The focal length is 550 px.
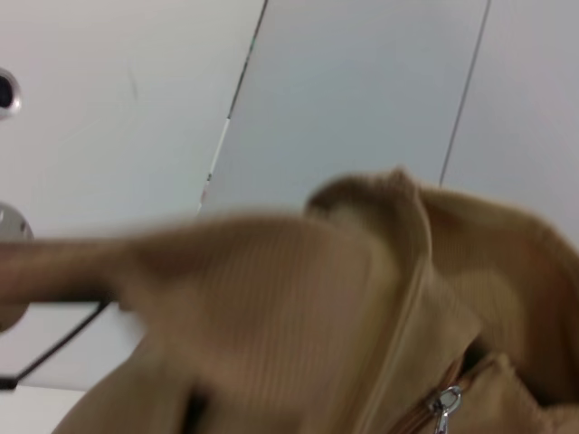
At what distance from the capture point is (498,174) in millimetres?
568

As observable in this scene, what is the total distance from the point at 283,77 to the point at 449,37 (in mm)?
261

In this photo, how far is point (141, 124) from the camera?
0.786 m

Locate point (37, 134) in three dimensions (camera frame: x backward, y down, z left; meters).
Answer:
(-0.687, -0.105, 0.321)

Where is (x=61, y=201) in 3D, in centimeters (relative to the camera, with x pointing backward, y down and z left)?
(-72.0, -2.2, 30.4)

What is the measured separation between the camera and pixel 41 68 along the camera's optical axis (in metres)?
0.680

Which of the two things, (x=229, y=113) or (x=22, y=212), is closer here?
(x=22, y=212)

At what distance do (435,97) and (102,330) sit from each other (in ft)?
1.823

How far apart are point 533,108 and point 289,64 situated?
0.380 metres

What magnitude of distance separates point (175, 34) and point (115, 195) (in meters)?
0.251

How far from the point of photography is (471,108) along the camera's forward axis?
61.0 cm

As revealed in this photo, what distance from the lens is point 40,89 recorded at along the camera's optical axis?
68.2 cm

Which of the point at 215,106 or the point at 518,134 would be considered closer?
the point at 518,134

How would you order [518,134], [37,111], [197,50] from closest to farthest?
[518,134]
[37,111]
[197,50]

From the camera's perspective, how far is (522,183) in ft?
1.801

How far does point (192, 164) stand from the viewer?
0.851 meters

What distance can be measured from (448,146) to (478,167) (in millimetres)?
46

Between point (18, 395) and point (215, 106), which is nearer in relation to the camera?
point (18, 395)

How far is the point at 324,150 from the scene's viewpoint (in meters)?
0.729

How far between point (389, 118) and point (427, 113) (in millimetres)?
51

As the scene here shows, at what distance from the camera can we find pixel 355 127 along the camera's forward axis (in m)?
0.707

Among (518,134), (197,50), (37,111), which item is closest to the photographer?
(518,134)

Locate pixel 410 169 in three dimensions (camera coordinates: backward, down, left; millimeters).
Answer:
(-635, -57, -133)
